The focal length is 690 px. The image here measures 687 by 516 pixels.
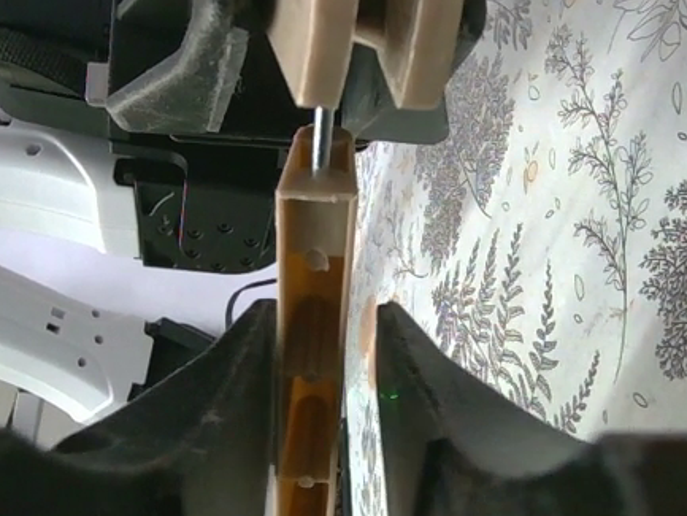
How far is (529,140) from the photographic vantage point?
25.5 cm

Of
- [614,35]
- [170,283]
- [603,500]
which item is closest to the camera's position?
[603,500]

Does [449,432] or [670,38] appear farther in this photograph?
[670,38]

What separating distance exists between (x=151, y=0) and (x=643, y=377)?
14.1 centimetres

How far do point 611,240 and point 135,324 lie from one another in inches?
12.93

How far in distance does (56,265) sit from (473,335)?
63.2 cm

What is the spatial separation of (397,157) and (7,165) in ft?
0.804

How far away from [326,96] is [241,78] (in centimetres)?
7.8

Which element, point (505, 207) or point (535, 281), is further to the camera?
point (505, 207)

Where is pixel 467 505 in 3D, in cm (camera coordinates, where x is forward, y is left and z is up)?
(5.1, -0.9, -1.8)

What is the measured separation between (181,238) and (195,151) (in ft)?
0.136

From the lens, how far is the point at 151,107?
0.425ft

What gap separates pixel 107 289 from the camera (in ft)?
2.643

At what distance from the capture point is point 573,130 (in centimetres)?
22.4

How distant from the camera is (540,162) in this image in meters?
0.242

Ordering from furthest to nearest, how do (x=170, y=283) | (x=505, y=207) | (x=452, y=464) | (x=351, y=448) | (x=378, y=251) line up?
(x=170, y=283)
(x=378, y=251)
(x=351, y=448)
(x=505, y=207)
(x=452, y=464)

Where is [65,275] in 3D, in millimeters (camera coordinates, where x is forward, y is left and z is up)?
(789, 321, -20)

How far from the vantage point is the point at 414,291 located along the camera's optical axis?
360mm

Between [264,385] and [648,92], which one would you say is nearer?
[264,385]

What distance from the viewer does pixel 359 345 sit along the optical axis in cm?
44.8

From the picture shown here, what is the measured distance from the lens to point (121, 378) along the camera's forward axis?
423 mm

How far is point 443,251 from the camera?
0.326m

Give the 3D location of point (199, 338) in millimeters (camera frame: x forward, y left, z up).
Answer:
(477, 100, -56)
